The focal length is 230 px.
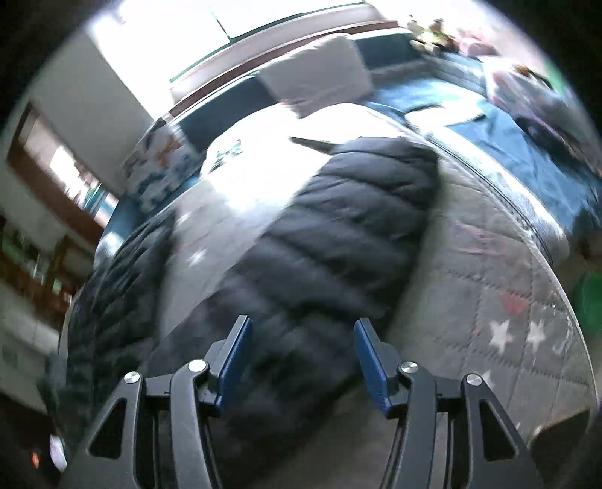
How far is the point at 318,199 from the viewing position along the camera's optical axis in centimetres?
18.7

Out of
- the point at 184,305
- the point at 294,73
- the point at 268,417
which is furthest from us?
the point at 294,73

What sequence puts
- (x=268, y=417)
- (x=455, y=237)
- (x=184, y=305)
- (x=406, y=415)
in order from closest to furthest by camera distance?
1. (x=406, y=415)
2. (x=268, y=417)
3. (x=455, y=237)
4. (x=184, y=305)

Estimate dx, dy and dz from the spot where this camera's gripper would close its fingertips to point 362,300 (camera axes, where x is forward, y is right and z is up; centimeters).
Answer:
(1.1, 3.7, 1.2)

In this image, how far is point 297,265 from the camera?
16.2 cm

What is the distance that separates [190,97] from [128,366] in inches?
71.75

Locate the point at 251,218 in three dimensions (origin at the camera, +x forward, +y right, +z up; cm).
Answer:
(27.0, -6.0, 5.1)

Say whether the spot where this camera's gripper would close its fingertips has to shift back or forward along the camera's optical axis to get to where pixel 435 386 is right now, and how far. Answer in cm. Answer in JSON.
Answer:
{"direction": "back", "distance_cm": 6.8}

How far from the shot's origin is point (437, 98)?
0.76 metres

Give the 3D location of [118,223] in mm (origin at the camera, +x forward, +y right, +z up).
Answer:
(1147, -1201, 246)

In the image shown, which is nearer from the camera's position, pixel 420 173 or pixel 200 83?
pixel 420 173

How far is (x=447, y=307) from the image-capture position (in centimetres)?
13.4

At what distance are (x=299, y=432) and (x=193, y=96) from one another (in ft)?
6.34

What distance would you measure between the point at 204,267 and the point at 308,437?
212 millimetres

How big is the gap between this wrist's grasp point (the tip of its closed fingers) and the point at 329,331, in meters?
0.02

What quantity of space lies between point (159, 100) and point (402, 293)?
2.12 meters

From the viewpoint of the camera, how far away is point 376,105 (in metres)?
0.93

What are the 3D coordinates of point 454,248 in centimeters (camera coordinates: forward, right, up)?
(15.2, 11.9, 1.0)

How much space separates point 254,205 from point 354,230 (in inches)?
6.48

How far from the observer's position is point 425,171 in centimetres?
17.6

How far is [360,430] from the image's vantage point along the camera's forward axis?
11.6cm

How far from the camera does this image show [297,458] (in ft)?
0.39

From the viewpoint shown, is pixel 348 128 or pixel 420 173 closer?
pixel 420 173

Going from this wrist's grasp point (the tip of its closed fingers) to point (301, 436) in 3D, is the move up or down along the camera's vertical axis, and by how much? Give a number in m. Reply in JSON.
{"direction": "down", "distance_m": 0.080}

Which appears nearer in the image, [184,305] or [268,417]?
[268,417]

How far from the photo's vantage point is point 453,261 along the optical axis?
5.81 inches

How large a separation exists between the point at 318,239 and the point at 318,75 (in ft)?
4.42
